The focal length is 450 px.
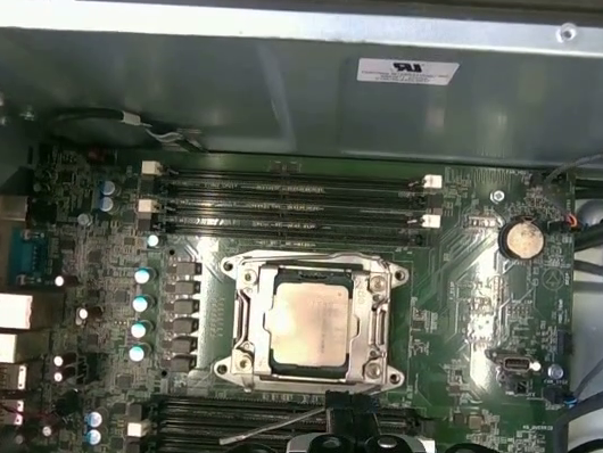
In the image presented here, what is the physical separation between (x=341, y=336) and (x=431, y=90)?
5.39 inches

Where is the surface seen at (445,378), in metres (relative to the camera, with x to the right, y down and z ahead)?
(0.079, 0.084, 0.241)

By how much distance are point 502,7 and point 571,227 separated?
6.53 inches

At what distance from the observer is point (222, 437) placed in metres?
0.24

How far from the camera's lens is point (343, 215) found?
0.815 feet

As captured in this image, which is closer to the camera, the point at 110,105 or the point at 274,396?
the point at 110,105

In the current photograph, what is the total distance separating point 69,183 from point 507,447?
0.941 feet

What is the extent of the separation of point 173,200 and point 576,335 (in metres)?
0.24

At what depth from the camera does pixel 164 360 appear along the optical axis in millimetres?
251

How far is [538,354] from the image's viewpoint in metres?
0.24

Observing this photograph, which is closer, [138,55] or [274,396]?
[138,55]

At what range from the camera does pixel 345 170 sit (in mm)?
252

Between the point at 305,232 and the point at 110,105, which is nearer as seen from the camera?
the point at 110,105

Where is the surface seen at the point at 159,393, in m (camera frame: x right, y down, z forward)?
(-0.078, 0.092, 0.250)

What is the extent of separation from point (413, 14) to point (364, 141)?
0.12m

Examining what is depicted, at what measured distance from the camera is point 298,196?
0.25 meters

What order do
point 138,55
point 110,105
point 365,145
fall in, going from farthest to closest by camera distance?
point 365,145, point 110,105, point 138,55

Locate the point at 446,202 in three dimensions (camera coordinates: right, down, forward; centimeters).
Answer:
(8.2, -1.4, 24.9)

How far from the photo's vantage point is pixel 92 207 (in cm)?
26.1

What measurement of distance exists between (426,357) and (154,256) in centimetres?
16.2

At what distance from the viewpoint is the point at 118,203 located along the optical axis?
259 millimetres

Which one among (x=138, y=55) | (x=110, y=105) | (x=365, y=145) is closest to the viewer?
(x=138, y=55)

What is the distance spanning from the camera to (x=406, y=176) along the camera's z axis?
24.8cm
